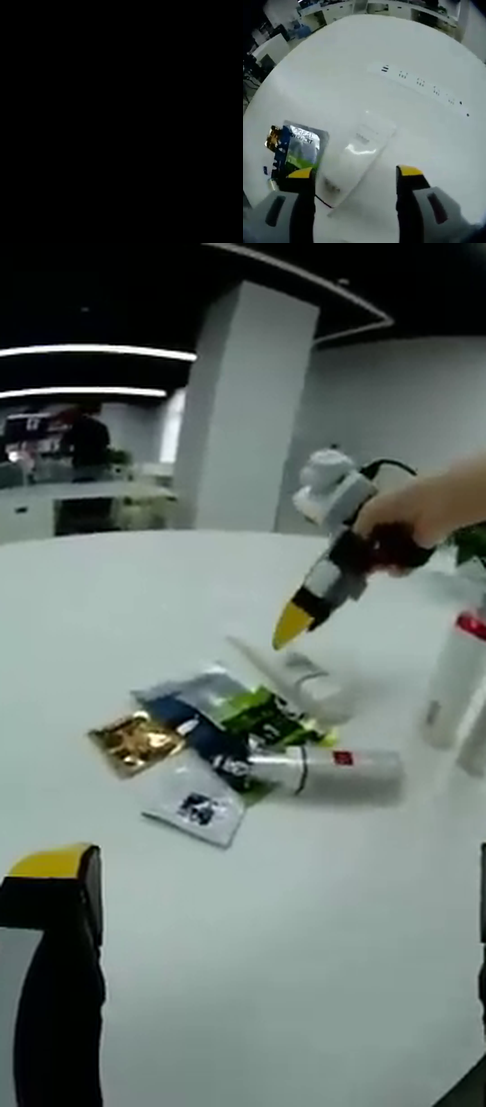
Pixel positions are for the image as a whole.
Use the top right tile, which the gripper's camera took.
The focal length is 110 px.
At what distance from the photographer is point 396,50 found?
240mm

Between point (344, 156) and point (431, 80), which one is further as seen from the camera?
point (431, 80)

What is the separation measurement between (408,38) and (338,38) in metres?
0.262

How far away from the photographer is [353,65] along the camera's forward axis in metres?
0.228

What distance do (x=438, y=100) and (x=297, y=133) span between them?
29.0 cm

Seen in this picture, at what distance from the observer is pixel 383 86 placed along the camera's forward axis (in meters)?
0.198

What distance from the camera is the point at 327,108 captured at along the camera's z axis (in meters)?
0.192

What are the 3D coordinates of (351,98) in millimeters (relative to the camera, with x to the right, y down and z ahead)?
(-24, -43, 194)

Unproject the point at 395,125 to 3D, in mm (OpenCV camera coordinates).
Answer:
(51, 6, 168)

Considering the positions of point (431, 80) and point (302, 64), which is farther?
point (302, 64)

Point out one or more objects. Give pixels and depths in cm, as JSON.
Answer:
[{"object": "power strip", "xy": [422, 87], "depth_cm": 19.0}, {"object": "sachets", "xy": [299, 146], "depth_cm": 16.6}, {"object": "white tube", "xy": [357, 151], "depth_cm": 15.9}]

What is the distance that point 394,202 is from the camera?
0.124 meters

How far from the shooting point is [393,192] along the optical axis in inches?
5.16

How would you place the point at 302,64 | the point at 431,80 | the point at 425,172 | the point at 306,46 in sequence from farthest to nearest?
the point at 306,46
the point at 302,64
the point at 431,80
the point at 425,172

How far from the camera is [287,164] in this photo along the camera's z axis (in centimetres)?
15.3

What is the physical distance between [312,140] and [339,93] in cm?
10.3

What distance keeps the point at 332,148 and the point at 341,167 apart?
3.5 cm

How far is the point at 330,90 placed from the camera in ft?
0.678
